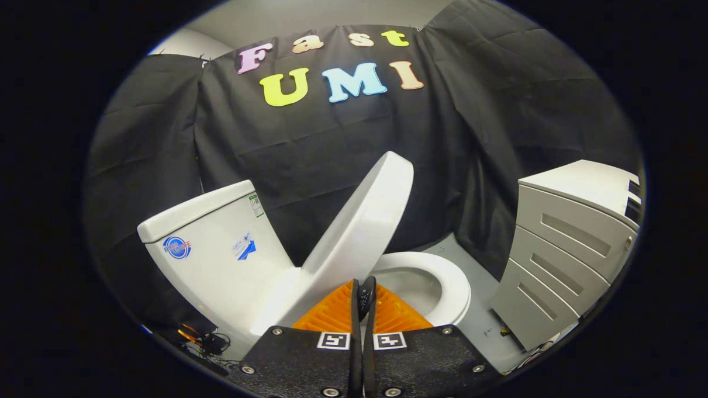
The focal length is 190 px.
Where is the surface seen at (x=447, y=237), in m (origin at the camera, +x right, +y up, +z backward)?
(0.566, -0.269, -1.046)

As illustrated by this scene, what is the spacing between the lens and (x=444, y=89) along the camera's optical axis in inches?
37.38

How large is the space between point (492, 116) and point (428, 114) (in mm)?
402

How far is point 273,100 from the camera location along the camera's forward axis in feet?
3.081

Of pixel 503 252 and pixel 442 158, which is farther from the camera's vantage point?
pixel 442 158

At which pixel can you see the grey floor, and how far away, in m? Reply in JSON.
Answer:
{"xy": [483, 311], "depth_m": 0.436}

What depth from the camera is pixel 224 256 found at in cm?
28.7

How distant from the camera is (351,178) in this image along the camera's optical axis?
1.009 m

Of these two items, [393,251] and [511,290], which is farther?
[393,251]

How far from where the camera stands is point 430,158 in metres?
1.035

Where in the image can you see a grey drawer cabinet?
[565,253]

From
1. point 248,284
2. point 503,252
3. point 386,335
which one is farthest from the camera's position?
point 503,252

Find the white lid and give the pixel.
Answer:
[361,224]

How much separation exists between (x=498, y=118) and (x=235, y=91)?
1.587 m

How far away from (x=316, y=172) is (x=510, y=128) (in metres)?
1.061

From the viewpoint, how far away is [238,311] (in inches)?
9.84

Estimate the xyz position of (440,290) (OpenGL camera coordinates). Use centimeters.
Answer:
(16.6, -20.5, -30.7)

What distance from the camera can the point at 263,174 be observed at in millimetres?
960

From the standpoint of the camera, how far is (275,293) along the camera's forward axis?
0.376 metres

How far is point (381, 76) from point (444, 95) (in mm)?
427
